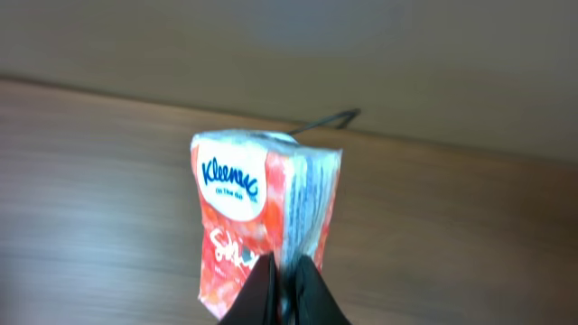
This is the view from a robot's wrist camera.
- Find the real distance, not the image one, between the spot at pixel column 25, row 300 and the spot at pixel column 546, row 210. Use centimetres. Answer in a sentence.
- The actual distance between the spot at pixel column 25, row 300 and the spot at pixel column 546, row 210 is close to 66 cm.
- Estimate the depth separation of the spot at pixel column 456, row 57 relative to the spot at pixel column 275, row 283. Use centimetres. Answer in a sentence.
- The camera's distance to the spot at pixel column 456, row 57 is greater than its distance to the spot at pixel column 275, row 283 by 20 cm.
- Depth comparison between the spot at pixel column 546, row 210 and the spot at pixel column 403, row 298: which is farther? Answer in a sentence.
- In terms of distance to the camera, between the spot at pixel column 546, row 210 and the spot at pixel column 403, row 298 the larger belongs to the spot at pixel column 546, row 210.
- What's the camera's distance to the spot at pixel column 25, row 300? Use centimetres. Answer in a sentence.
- The spot at pixel column 25, row 300 is at a depth of 32 cm.
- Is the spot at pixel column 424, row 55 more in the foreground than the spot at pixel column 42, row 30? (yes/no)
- yes
